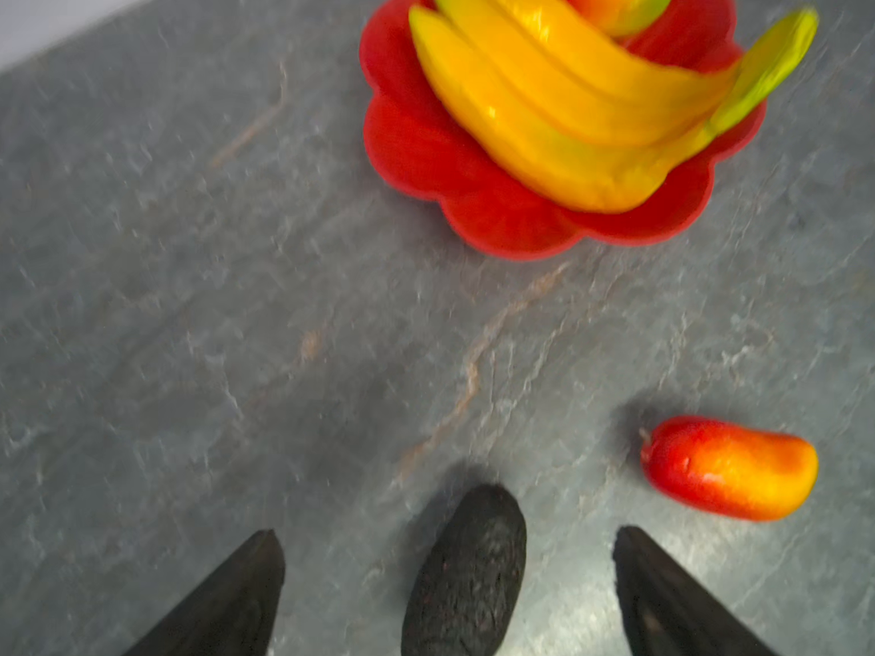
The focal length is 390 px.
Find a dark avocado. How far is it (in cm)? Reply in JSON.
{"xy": [468, 584], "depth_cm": 18.7}
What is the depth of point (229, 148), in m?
0.313
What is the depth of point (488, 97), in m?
0.252
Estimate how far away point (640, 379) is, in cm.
24.7
